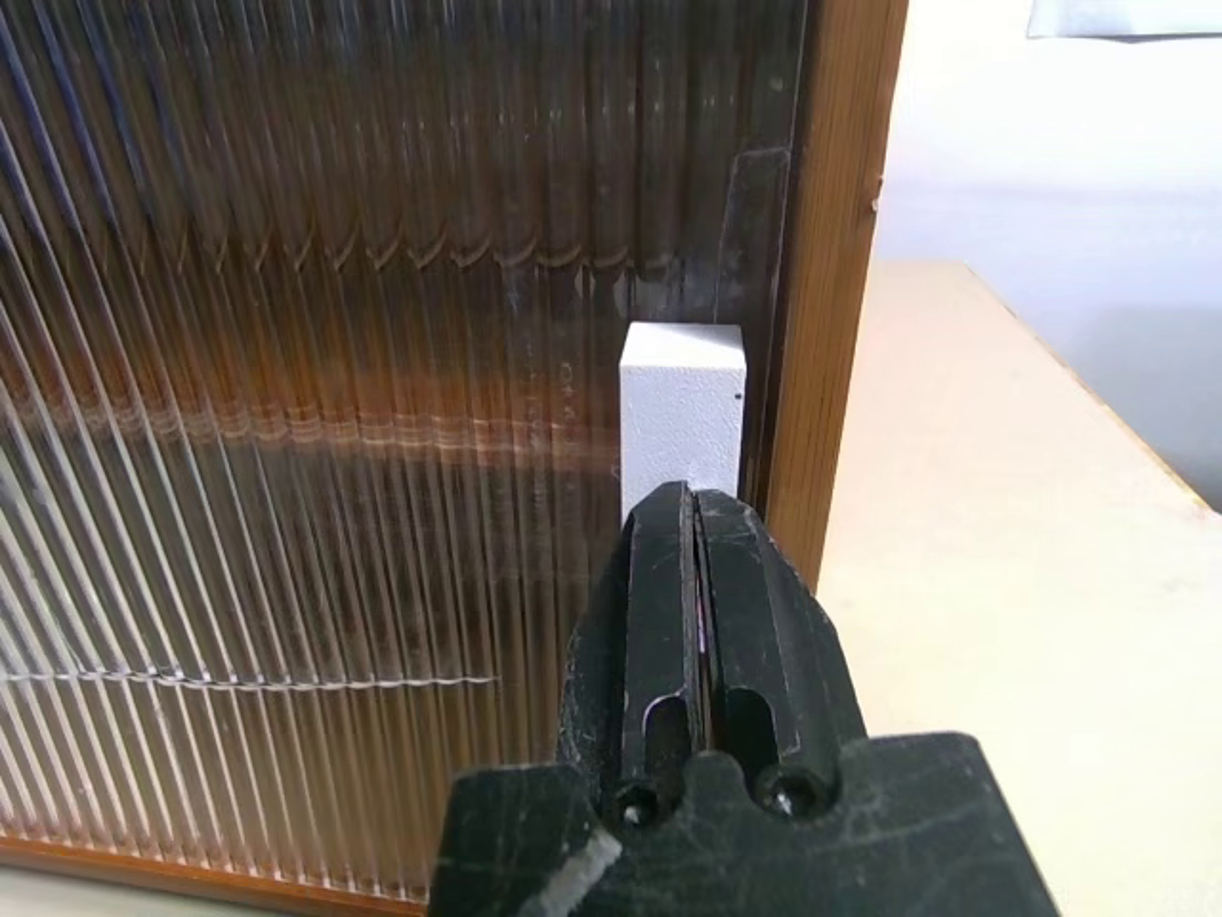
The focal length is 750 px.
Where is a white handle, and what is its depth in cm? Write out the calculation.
Pixel: (684, 411)
Opposite edges: (682, 323), (682, 480)
Size in the image = 480 − 323 = 157 px
Physical size ≈ 2.3 cm
Distance from the camera = focal length × physical size / size in the image = 750 × 2.3 / 157 = 11.0 cm
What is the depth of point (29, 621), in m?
0.18
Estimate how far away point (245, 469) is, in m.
0.15
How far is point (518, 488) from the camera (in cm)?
14.7
